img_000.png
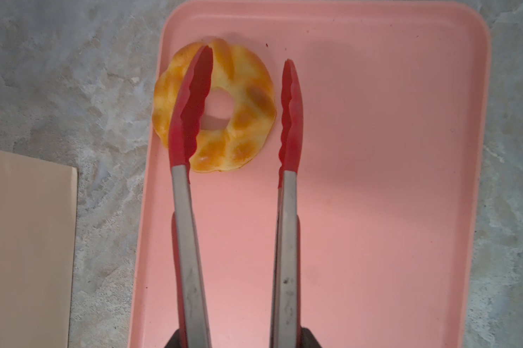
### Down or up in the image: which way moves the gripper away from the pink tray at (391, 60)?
down

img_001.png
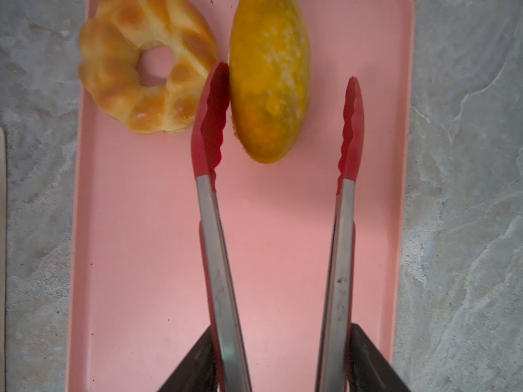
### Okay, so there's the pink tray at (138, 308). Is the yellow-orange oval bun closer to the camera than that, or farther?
closer

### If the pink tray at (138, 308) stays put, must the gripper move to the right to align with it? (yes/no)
no

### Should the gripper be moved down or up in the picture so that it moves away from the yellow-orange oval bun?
down

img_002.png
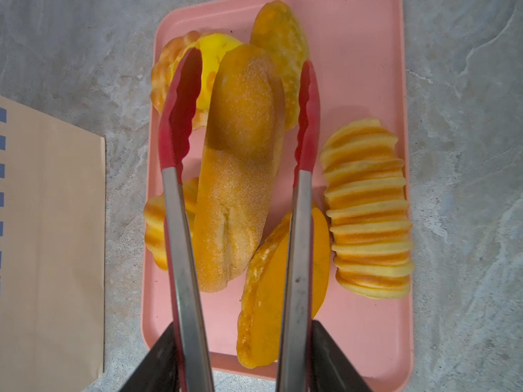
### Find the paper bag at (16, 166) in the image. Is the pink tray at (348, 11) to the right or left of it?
right

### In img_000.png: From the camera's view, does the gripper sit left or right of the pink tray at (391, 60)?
left

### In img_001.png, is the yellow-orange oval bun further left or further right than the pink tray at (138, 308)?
right

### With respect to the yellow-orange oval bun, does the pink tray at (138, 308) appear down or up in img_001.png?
down

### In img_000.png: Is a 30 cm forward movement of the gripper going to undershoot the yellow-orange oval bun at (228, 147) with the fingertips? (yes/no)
no

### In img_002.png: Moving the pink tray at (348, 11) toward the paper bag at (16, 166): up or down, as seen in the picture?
down

